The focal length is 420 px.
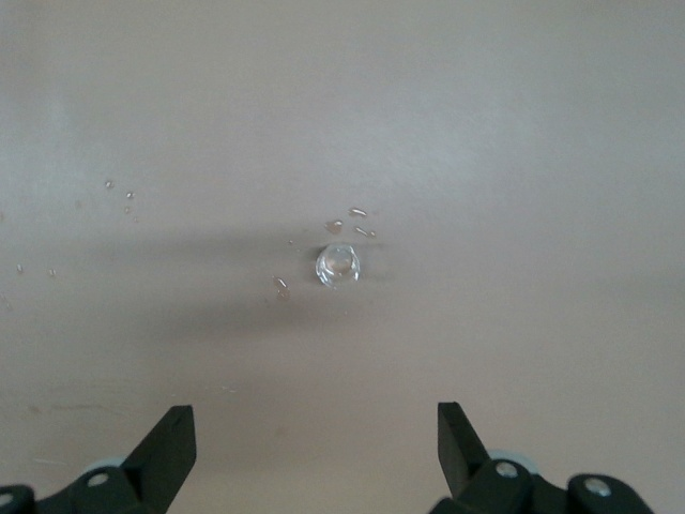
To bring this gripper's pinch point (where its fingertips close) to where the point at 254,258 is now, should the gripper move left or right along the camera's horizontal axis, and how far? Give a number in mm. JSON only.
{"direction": "left", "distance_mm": 107}

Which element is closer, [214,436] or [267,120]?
[267,120]

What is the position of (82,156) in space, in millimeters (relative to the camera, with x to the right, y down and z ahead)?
(-331, -129, 519)

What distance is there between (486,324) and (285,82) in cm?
40.3

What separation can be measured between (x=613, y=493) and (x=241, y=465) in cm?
58.9

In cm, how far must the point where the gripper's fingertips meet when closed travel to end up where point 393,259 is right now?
38.6

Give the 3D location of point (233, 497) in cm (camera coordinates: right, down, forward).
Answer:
(-16.1, 34.6, 59.6)

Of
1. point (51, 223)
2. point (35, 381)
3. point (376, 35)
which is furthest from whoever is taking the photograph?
point (35, 381)

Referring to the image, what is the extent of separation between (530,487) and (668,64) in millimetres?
601

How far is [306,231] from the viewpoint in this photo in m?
0.53

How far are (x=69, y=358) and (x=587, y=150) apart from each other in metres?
0.73

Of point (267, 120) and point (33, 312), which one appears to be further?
point (33, 312)

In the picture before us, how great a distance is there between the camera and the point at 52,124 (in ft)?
1.68

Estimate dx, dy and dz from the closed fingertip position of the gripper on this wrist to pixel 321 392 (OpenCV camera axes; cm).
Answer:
(-2.1, 12.4, 40.5)

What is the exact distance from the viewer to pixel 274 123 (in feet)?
1.68

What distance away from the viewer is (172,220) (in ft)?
1.74

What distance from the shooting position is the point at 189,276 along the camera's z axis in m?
0.54

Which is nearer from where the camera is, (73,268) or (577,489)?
(577,489)

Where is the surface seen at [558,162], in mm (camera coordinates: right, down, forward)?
(268, -121, 517)

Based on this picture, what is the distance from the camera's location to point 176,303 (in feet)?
1.80

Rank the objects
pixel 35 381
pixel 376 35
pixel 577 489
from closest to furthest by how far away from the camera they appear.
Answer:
pixel 577 489 < pixel 376 35 < pixel 35 381

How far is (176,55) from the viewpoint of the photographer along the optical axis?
1.636 ft

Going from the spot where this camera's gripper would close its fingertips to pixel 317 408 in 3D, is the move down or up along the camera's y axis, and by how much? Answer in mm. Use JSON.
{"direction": "down", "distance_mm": 148}

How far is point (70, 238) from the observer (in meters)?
0.54

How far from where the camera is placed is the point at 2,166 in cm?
52.1

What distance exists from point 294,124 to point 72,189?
29.7cm

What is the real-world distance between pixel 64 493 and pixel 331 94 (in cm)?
48.2
